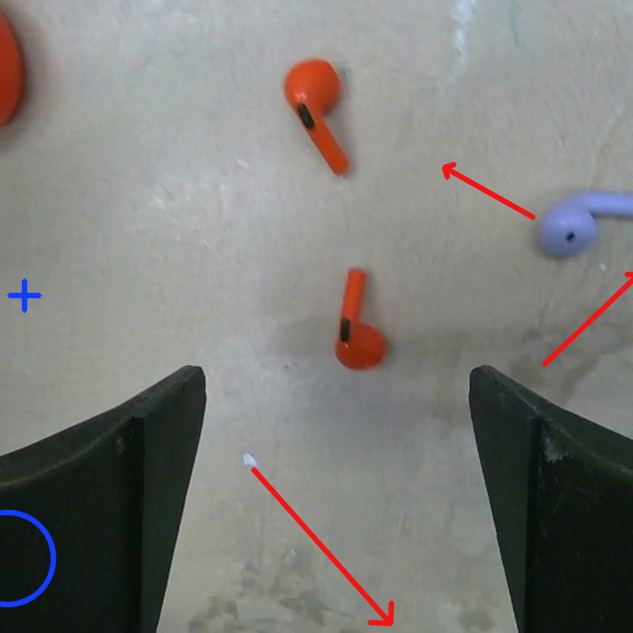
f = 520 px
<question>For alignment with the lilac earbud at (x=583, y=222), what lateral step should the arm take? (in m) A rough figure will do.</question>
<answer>0.07m right.</answer>
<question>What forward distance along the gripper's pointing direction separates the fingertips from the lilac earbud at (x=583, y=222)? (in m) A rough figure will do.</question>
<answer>Around 0.03m.</answer>
